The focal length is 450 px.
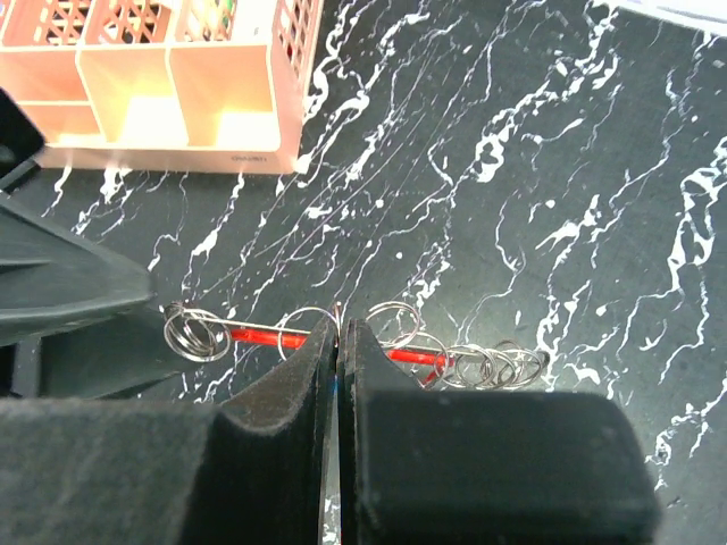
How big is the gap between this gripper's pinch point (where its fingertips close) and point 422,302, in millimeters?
206

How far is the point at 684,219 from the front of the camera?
1.090 ft

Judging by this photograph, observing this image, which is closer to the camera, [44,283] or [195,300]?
[44,283]

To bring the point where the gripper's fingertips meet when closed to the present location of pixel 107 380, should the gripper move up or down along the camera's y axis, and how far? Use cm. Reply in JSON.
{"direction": "down", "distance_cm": 2.7}

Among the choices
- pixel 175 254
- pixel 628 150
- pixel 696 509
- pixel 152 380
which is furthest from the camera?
pixel 175 254

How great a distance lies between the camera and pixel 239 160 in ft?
1.247

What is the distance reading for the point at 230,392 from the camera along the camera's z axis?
1.163 feet

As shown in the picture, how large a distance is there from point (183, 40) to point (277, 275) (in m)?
0.200

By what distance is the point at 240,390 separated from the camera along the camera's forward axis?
0.354 m

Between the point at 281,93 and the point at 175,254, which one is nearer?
the point at 281,93

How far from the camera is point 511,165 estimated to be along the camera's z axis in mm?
365

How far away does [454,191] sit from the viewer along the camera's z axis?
367mm

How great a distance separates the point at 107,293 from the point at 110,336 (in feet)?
0.216

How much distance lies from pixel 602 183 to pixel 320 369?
12.95 inches

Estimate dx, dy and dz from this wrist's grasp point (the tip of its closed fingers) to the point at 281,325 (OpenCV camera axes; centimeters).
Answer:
(-5.9, 2.3, 21.3)

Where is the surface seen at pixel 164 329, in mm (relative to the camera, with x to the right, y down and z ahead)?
(-88, 23, 196)

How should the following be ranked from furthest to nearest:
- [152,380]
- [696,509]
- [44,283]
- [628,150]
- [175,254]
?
[175,254] → [628,150] → [696,509] → [152,380] → [44,283]

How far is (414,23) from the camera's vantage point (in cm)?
41.5

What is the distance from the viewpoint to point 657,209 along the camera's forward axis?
0.337 meters

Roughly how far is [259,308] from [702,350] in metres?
0.329

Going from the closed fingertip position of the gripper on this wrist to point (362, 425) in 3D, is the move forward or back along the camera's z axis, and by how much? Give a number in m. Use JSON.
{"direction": "back", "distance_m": 0.110}

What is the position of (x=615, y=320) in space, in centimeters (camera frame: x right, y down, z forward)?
(18.2, 3.2, 32.2)

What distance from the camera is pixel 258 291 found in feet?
1.221

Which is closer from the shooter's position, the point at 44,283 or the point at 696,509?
the point at 44,283

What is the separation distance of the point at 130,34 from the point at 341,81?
20.3 cm

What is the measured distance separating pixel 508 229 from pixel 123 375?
0.926 ft

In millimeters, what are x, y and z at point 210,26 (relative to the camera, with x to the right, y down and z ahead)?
(-135, -220, 389)
